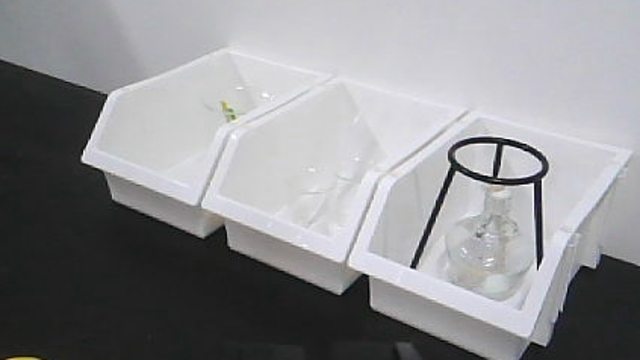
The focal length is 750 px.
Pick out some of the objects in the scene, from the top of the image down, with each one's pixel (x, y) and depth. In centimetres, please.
- white plastic bin: [158, 142]; 80.9 cm
- white plastic bin: [294, 186]; 76.2 cm
- clear glassware: [487, 251]; 63.4 cm

